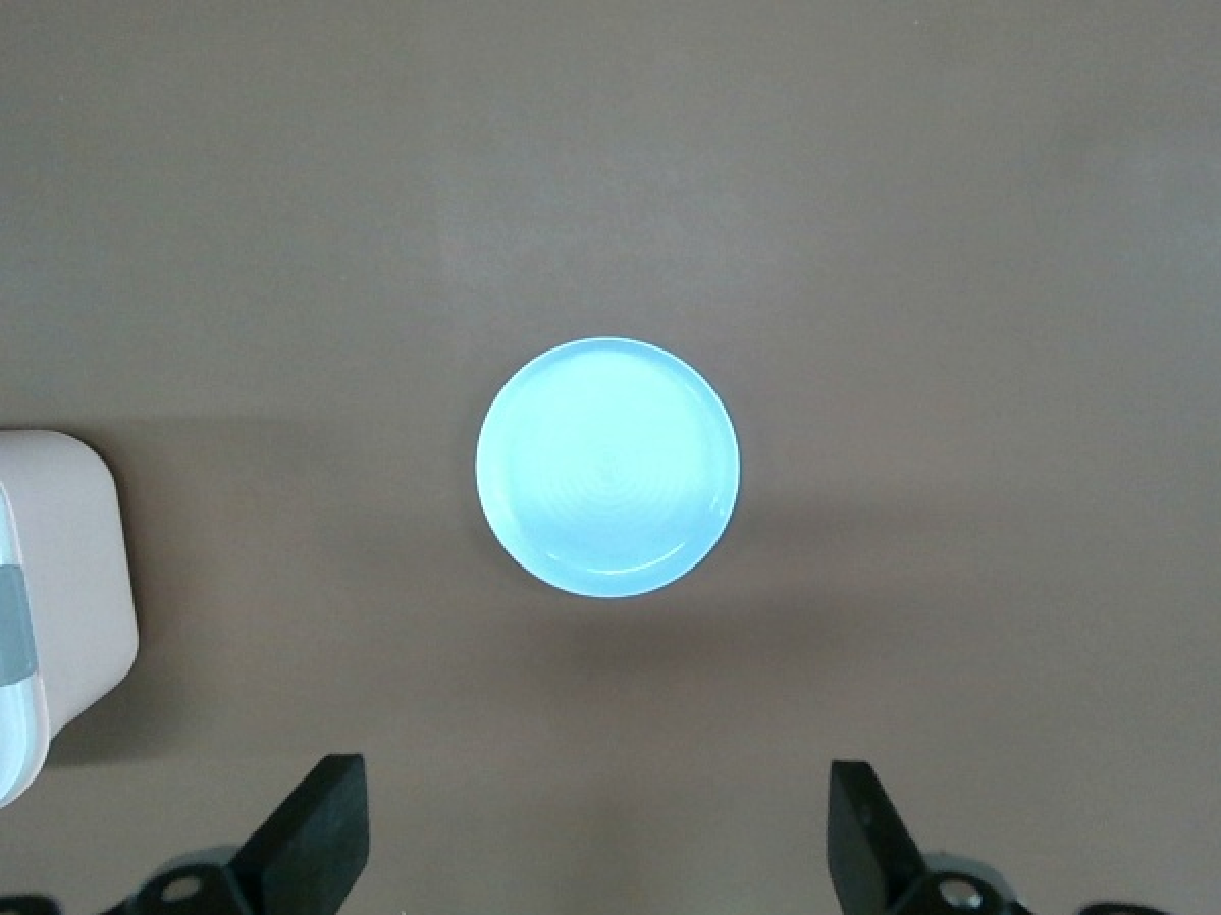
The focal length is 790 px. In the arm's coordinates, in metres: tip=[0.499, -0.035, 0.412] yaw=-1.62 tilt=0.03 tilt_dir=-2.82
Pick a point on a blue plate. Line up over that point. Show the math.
Blue plate: at (608, 447)
Where the gripper would land: (630, 492)
Offset right in the picture ≈ -0.015 m
Offset up in the picture ≈ 0.033 m
Picture right, in the arm's axes = (cos(yaw), sin(yaw)) = (cos(-1.62), sin(-1.62)) = (-0.049, -0.999)
Picture up, in the arm's axes = (-sin(yaw), cos(yaw)) = (0.999, -0.049)
Move = offset right · picture right + offset up · picture up = -0.015 · (-0.049, -0.999) + 0.033 · (0.999, -0.049) = (0.034, 0.013) m
New position = tip + move = (0.499, -0.035) + (0.034, 0.013) = (0.533, -0.022) m
Length of the move = √(0.034² + 0.013²) = 0.036 m
Lined up before the move (within 0.02 m)? 0.036 ≥ 0.02, so no
